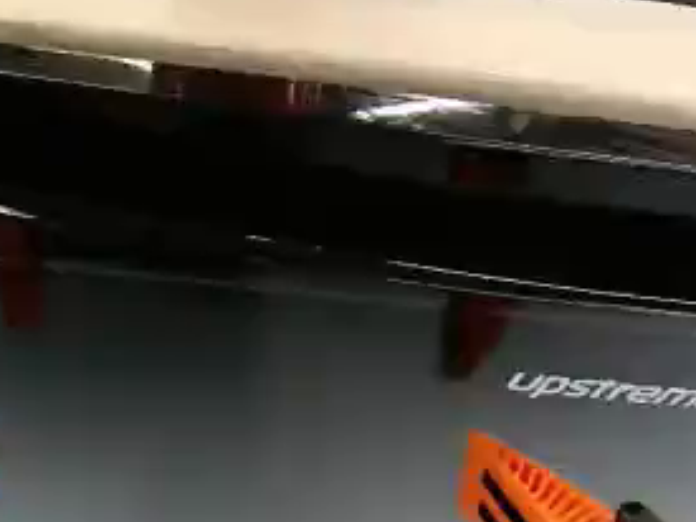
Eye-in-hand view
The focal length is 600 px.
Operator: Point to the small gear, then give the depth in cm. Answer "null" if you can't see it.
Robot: null
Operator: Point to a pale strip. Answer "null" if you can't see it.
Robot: (408, 24)
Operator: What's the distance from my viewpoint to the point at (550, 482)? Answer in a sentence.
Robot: The camera sees the point at (550, 482) at a depth of 15.8 centimetres.
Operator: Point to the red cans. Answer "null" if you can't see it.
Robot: null
